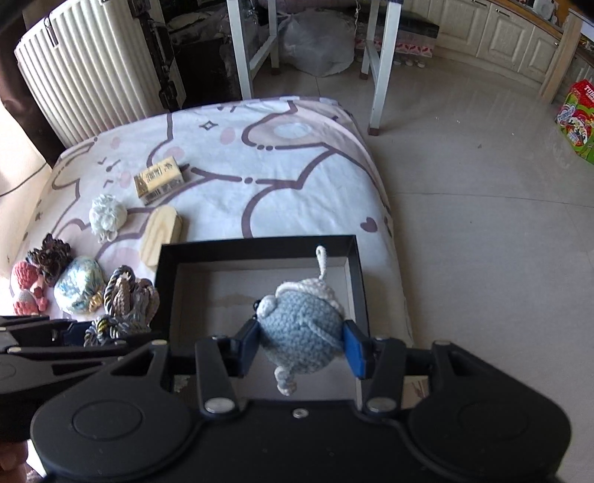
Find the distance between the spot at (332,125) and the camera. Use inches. approx. 17.9 inches
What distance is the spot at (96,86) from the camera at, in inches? approx. 15.9 inches
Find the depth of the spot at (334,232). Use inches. approx. 13.7 inches
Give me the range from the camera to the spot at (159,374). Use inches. approx. 2.6 inches
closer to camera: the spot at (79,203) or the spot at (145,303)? the spot at (145,303)
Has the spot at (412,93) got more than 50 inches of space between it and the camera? no
